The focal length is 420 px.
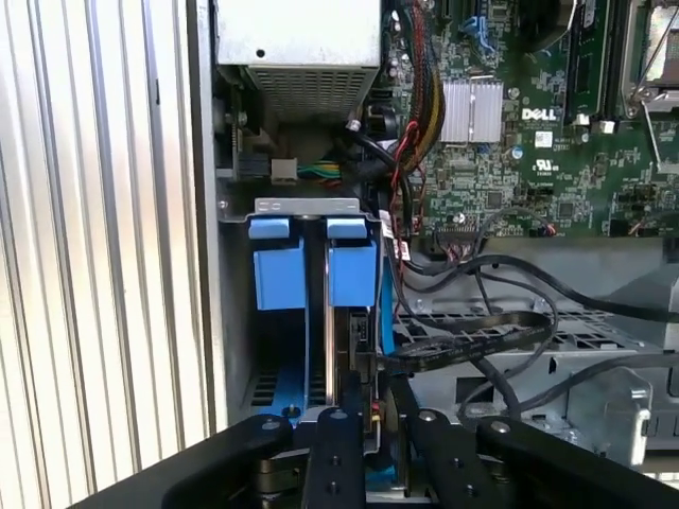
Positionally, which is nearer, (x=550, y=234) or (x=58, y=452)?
(x=550, y=234)

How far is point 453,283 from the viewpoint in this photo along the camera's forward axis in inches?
13.36

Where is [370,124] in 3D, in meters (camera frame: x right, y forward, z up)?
(0.022, 0.293, 0.095)

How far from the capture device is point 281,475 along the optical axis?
97mm

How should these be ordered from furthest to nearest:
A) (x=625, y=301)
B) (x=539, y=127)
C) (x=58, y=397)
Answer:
(x=58, y=397)
(x=539, y=127)
(x=625, y=301)

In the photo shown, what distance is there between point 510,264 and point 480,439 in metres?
0.265

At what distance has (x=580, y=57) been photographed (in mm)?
297

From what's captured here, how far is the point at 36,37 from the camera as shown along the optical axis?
0.976 feet

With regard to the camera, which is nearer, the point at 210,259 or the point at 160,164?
the point at 210,259

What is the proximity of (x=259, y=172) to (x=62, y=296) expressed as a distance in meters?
0.236

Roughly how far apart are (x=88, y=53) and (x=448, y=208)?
288 mm

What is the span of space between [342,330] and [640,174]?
0.288 m

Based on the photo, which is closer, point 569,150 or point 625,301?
point 625,301

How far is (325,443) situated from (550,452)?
0.159ft

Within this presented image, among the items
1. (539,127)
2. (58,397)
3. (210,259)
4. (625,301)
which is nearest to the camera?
(210,259)

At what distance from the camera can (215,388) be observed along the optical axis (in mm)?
178

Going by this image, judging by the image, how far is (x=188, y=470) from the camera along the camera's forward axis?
85 millimetres

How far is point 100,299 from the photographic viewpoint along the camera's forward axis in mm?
329

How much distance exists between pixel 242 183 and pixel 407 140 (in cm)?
10.2

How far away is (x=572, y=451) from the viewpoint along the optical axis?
0.088 meters

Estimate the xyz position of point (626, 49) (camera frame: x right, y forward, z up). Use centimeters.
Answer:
(21.2, 30.6, 15.6)

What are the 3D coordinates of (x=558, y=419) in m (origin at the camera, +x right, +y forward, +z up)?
(0.139, 0.263, -0.100)

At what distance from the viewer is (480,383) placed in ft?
0.846
